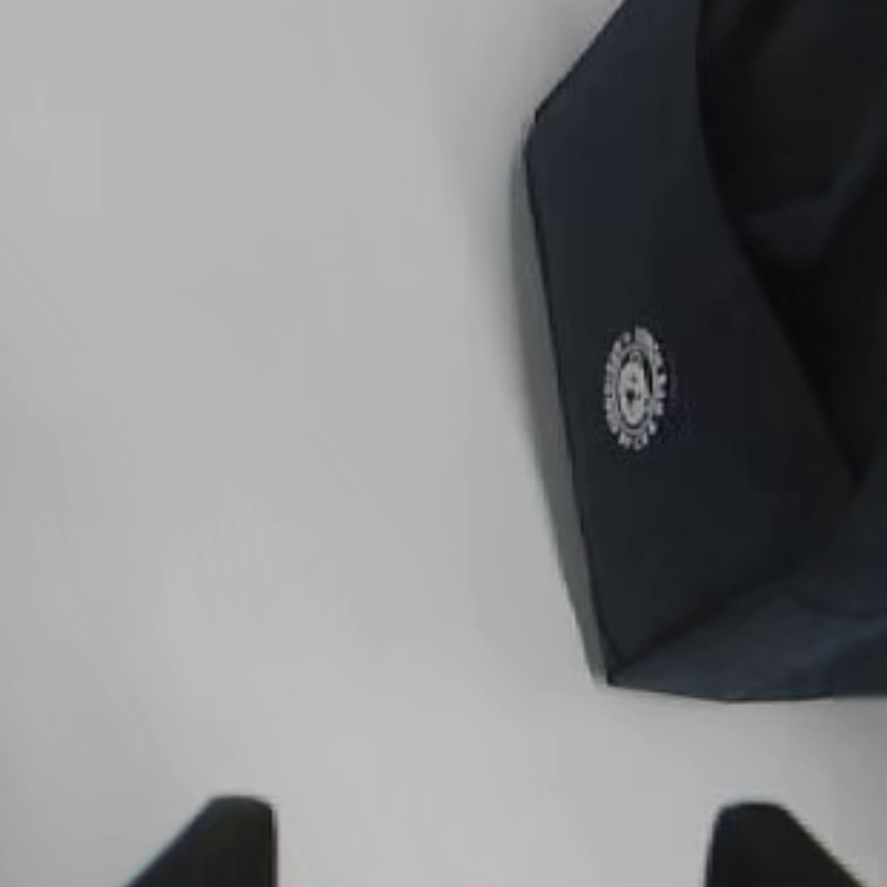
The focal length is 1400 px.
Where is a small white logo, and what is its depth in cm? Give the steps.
Position in the image: (636, 387)
Edge pixels: (635, 330), (635, 450)
Size in the image = 450 - 330 = 120 px
Physical size ≈ 3.3 cm
Distance from the camera = focal length · physical size / size in the image = 1400 · 3.3 / 120 = 38.5 cm
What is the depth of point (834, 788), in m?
0.41
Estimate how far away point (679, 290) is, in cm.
36.0
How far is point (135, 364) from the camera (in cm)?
43.9
